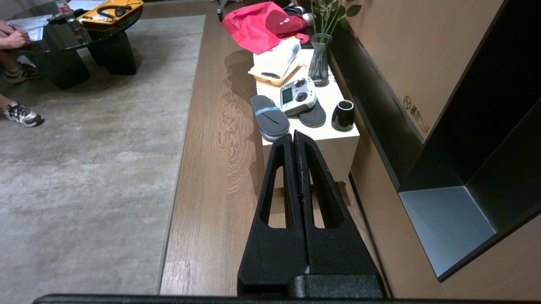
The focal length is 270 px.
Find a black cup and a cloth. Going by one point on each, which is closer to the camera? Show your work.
Black cup: pixel (342, 119), depth ≈ 106.9 cm
Cloth: pixel (245, 20), depth ≈ 162.7 cm
Compare the depths: 106.9 < 162.7
Closer to the camera: black cup
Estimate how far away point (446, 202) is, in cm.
90.9
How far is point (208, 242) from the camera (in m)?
1.198
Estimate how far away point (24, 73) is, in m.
2.131
